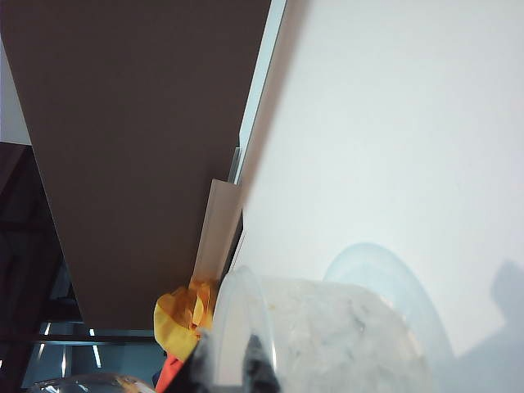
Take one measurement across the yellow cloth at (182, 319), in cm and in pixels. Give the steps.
Real size ~ 17.0 cm
Endpoints: (177, 357), (187, 288)
Apparent size = sqrt((187 - 177)**2 + (357 - 288)**2) = 70 px
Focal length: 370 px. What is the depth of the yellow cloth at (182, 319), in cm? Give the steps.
Depth = focal length * real size / apparent size = 370 * 17.0 / 70 = 89.9 cm
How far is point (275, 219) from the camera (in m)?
0.421
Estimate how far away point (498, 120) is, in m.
0.137
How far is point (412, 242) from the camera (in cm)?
17.7
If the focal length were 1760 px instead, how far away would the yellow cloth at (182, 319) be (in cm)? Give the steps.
Depth = focal length * real size / apparent size = 1760 * 17.0 / 70 = 427.4 cm
